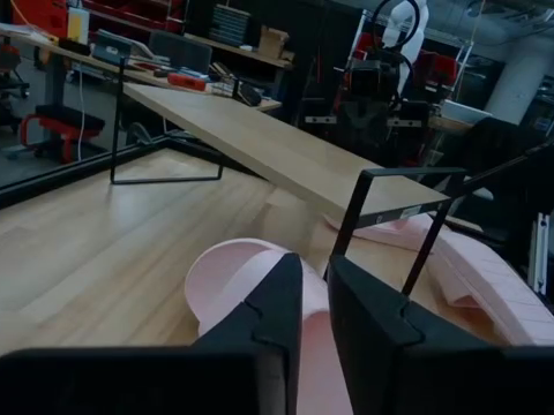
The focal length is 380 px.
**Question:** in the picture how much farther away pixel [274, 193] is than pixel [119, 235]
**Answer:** 0.27 metres

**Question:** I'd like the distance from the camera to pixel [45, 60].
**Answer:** 2.59 metres

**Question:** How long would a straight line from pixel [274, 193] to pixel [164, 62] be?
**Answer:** 2.26 metres

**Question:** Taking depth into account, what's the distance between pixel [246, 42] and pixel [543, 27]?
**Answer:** 3.49 metres

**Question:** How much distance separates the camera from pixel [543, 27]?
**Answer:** 4.18 metres

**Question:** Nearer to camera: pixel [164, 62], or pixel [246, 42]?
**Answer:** Pixel [164, 62]

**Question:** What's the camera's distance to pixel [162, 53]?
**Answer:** 2.76 metres

